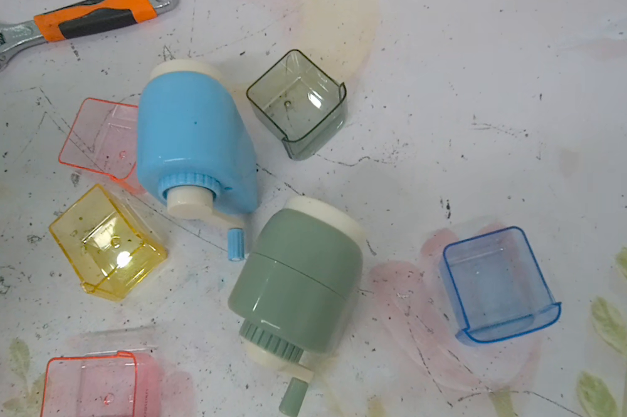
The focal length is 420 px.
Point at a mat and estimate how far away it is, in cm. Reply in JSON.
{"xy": [563, 69], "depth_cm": 30.7}
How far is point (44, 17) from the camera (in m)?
0.349
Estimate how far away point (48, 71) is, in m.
0.353
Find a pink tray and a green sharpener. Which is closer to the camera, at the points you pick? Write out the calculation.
Pink tray: at (94, 407), depth ~ 27.8 cm
Green sharpener: at (296, 288), depth ~ 19.9 cm
Comparison: 19.9 < 27.8
Closer: green sharpener
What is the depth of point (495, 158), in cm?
29.5
